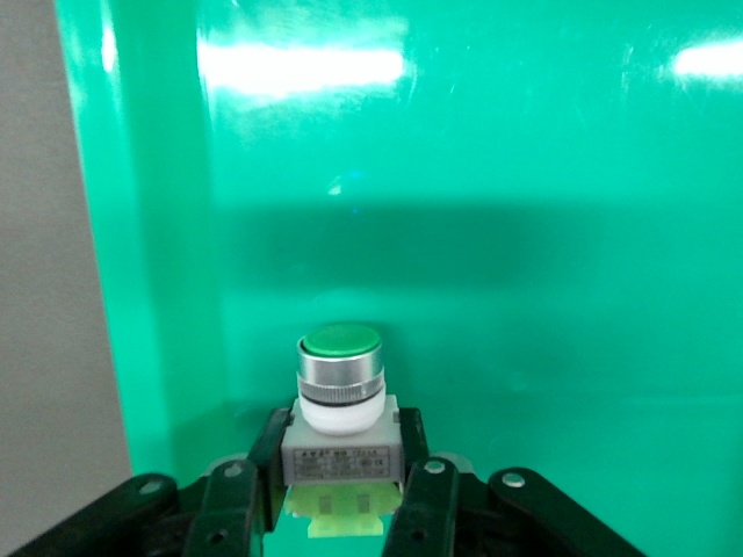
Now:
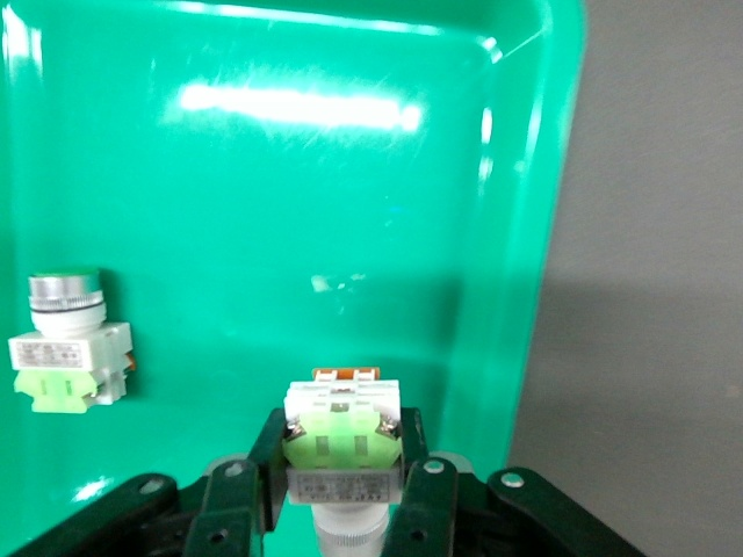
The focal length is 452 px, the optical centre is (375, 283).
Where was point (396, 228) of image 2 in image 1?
out of view
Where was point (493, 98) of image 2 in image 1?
out of view
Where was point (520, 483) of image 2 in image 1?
on the gripper
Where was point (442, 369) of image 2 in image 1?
out of view
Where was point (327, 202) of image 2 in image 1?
[661, 205]
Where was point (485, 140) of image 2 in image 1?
out of view
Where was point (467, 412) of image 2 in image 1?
out of view
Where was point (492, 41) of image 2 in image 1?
out of view
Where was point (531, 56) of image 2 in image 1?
out of view
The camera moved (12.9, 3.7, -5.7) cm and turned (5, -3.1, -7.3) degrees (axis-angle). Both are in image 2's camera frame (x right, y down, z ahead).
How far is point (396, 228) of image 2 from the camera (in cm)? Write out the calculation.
Same point in image 1: out of view, so can't triangulate
Depth by eye: about 20.3 cm
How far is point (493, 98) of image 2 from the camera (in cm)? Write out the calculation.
Same point in image 1: out of view, so can't triangulate
Depth by eye: about 18.8 cm
